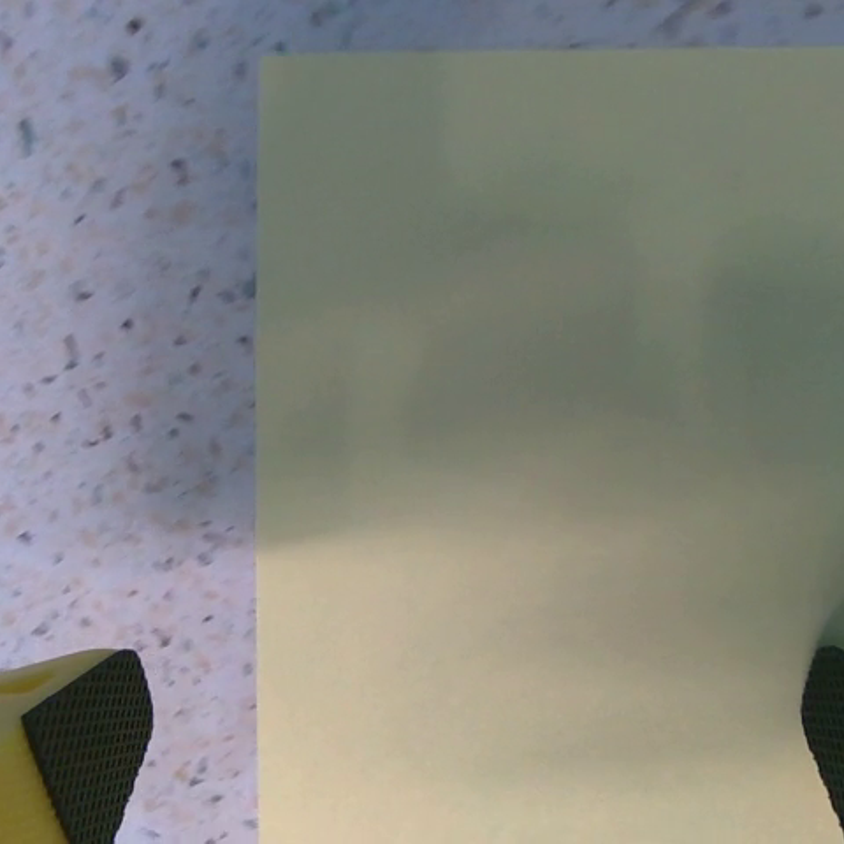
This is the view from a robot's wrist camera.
[INFO] the sheet at 605,405 left or right of hand: Right.
[INFO] gripper line to the sheet at 605,405, vertical (wrist cam): Up by 3.4 cm.
[INFO] range to the sheet at 605,405: 9.4 cm.
